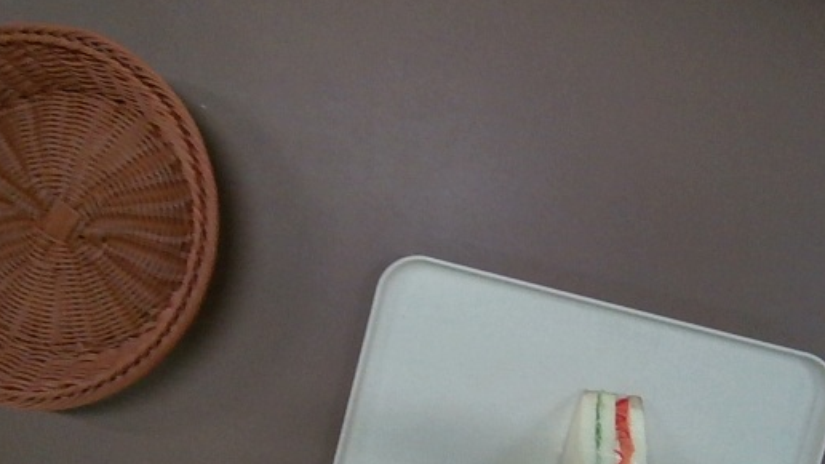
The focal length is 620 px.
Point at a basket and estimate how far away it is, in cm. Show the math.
Position in the image: (69, 194)
Edge pixels: (67, 29), (67, 407)
Size in pixels = 407 - 29 = 378 px
True size ≈ 28.4 cm
Distance = focal length × true size / size in pixels = 620 × 28.4 / 378 = 46.6 cm
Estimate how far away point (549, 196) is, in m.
0.502
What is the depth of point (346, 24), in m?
0.506
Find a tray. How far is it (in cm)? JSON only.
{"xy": [478, 360], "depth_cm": 50.8}
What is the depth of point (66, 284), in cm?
51.0
